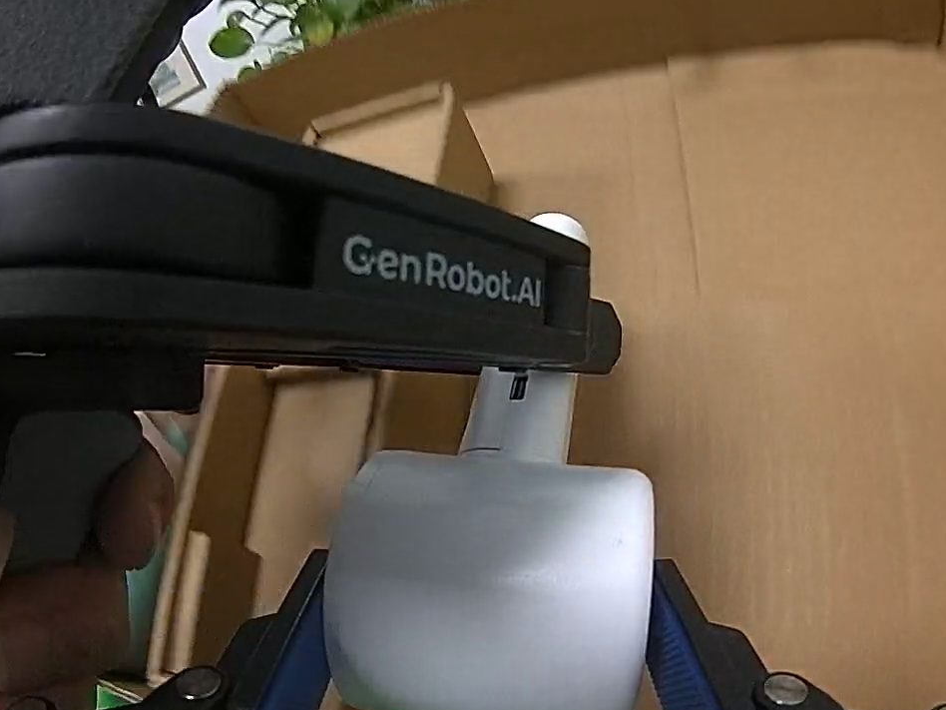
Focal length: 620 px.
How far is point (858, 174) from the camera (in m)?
0.204
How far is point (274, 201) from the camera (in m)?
0.056
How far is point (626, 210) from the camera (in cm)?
24.1
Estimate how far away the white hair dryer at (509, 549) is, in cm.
10.8
